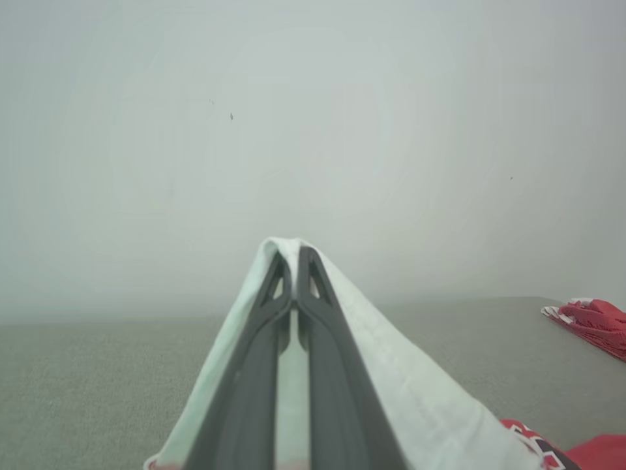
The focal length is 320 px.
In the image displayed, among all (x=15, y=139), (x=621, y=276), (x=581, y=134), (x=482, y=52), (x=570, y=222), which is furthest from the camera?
(x=621, y=276)

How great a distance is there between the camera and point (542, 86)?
0.64 m

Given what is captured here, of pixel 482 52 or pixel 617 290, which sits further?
pixel 617 290

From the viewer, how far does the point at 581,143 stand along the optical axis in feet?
2.40

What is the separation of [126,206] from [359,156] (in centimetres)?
38.8

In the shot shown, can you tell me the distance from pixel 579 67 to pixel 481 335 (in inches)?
23.30

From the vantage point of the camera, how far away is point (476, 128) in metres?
0.62

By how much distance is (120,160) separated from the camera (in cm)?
44.0

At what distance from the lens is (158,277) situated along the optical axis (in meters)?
0.51

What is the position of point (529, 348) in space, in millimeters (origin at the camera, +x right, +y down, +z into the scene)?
(298, 156, 443)

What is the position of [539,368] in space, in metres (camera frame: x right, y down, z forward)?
(0.284, 0.167, 0.401)

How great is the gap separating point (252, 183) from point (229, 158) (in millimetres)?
54

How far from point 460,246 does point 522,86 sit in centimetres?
32.8

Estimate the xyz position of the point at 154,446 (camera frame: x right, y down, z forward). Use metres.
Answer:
(-0.118, 0.158, 0.219)

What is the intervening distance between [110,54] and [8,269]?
34.7 cm

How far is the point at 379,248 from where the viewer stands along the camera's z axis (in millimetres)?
645

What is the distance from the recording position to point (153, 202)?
47.4 cm

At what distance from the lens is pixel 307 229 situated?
22.75 inches

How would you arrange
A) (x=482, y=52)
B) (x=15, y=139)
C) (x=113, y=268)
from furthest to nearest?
(x=482, y=52), (x=113, y=268), (x=15, y=139)

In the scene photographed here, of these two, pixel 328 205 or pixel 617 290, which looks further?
pixel 617 290

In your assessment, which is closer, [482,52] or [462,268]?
[482,52]

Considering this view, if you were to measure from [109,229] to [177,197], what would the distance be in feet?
0.38

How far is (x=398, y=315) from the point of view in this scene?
1.578ft
